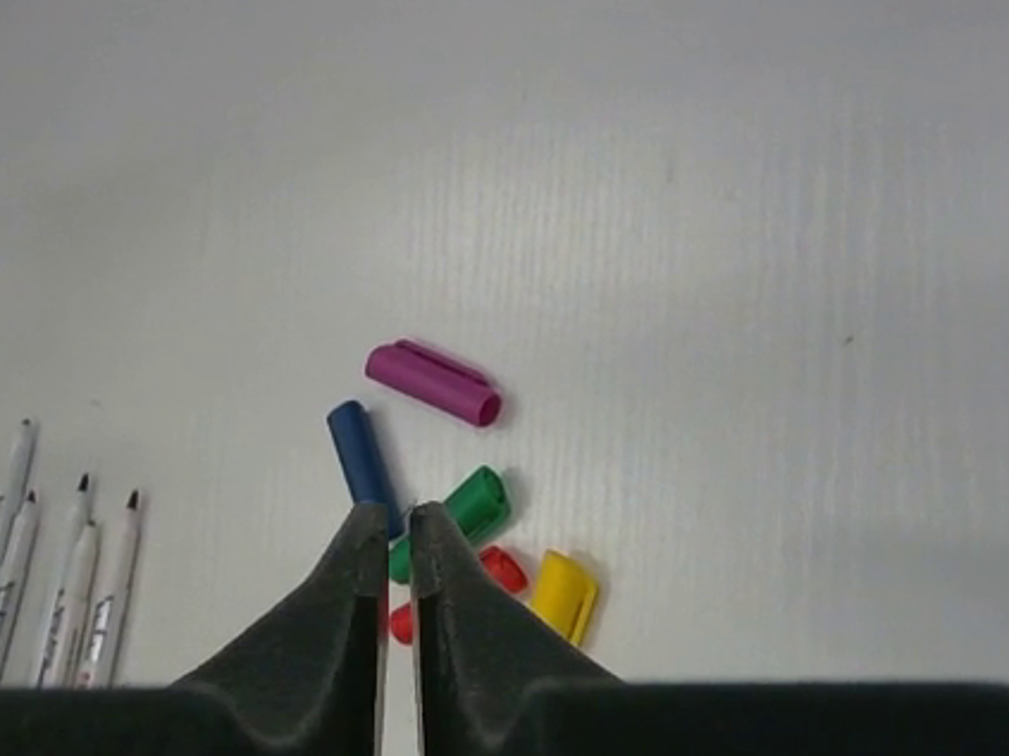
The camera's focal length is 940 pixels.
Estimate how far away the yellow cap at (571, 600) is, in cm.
23.9
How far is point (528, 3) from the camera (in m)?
0.263
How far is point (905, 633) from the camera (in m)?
0.192
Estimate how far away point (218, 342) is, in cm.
32.6
